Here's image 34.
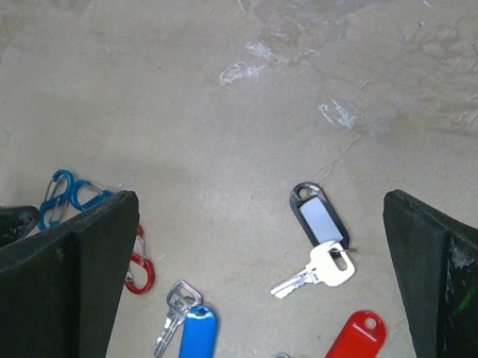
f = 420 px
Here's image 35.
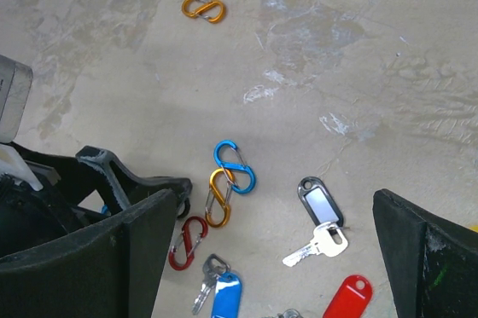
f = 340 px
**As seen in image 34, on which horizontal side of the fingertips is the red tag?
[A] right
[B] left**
A

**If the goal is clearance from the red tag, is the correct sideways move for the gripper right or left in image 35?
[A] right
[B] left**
B

